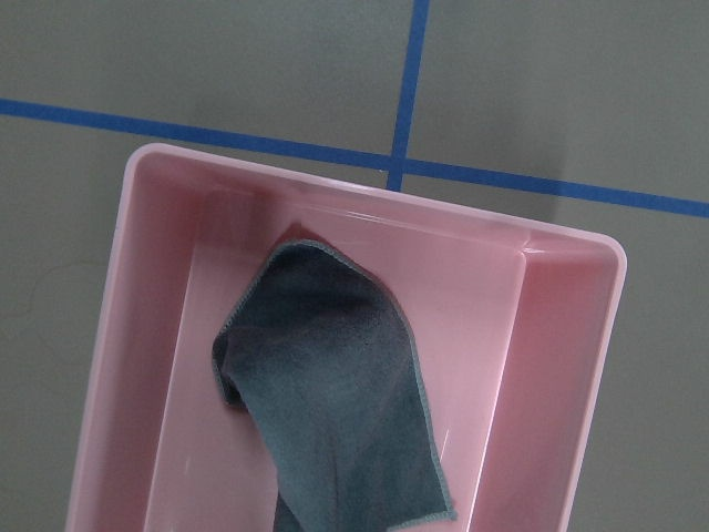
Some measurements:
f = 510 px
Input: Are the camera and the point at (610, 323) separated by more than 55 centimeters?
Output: no
